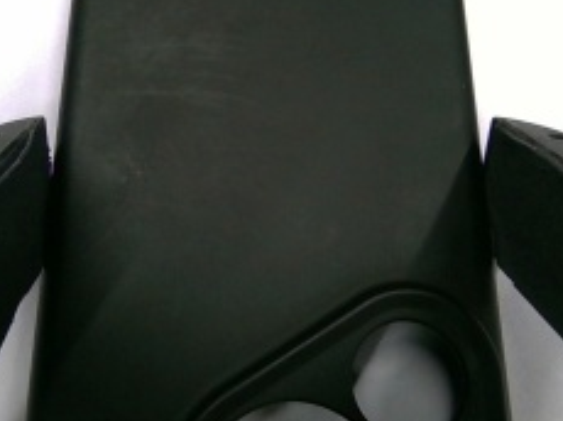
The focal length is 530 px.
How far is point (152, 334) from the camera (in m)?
0.080
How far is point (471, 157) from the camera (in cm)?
8.9
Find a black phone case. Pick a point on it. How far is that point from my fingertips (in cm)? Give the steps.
Where the fingertips would meet: at (280, 156), depth: about 11.2 cm
Black phone case: at (265, 209), depth: about 8.6 cm
Forward = object depth - fingertip depth = 8.6 - 11.2 = -2.6 cm
Right of the fingertips: about -0.5 cm
Down from the fingertips: about 0.8 cm
Straight-line distance = sqrt(forward^2 + right^2 + down^2) = sqrt((-2.6)^2 + (-0.5)^2 + 0.8^2) = 2.8 cm
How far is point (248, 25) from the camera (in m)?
0.094
